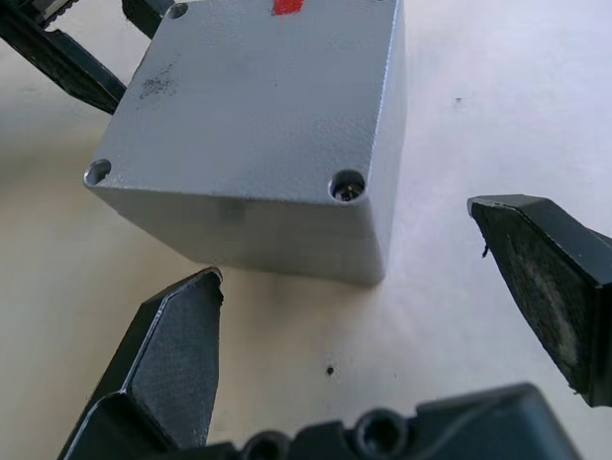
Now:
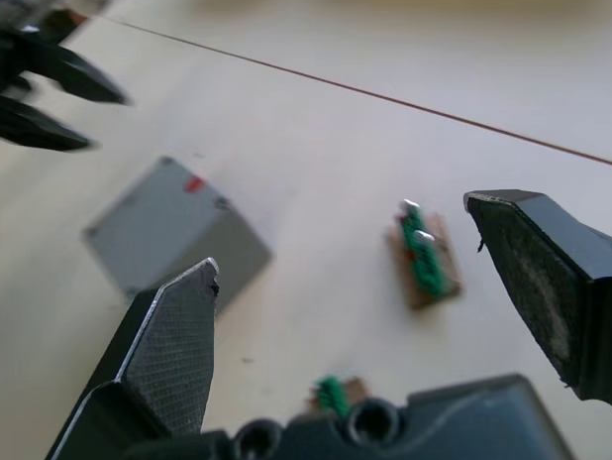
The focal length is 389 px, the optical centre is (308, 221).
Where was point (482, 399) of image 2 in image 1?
on the gripper
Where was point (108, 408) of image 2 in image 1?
on the gripper
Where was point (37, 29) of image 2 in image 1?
out of view
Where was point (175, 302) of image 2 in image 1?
on the gripper
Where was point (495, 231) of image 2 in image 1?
on the gripper
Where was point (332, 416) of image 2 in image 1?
on the gripper
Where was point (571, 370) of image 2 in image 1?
on the gripper
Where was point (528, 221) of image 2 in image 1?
on the gripper
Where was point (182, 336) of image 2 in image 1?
on the gripper
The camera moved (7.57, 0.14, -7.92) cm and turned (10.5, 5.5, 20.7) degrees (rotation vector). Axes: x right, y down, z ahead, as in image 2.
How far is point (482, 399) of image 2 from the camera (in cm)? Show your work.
In image 1: it moves with the camera, so can't triangulate
Depth by eye ≈ 4.9 cm
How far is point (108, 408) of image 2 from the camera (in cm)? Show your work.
In image 1: it moves with the camera, so can't triangulate
Depth by eye ≈ 6.3 cm
